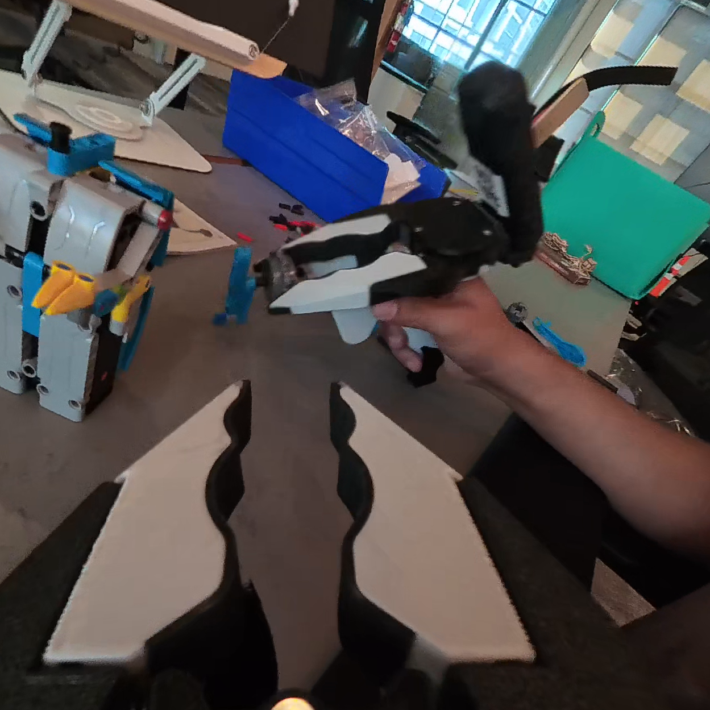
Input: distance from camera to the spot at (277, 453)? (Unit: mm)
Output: approximately 273 millimeters
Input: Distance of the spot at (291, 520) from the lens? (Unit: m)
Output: approximately 0.237 meters
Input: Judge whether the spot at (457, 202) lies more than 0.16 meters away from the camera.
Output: yes
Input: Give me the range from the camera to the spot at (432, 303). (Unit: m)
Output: approximately 0.343 meters
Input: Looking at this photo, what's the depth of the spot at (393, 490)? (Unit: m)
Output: approximately 0.090 meters
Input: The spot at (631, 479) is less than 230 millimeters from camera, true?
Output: no
